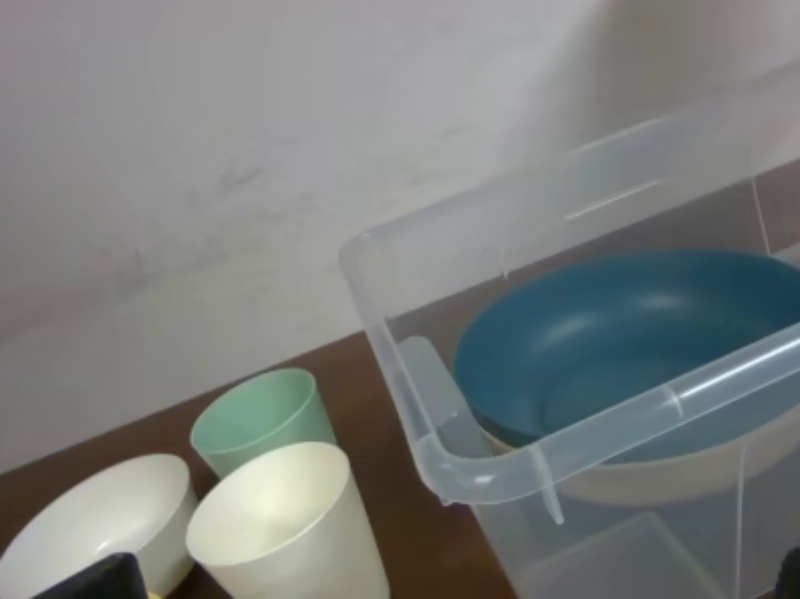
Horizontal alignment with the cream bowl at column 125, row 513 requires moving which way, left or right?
Left, as far as I can tell.
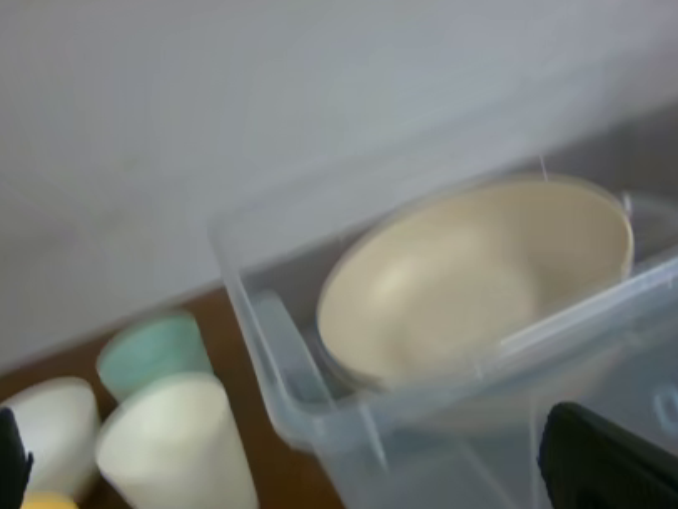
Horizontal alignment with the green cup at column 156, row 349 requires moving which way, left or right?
Left, as far as I can tell.
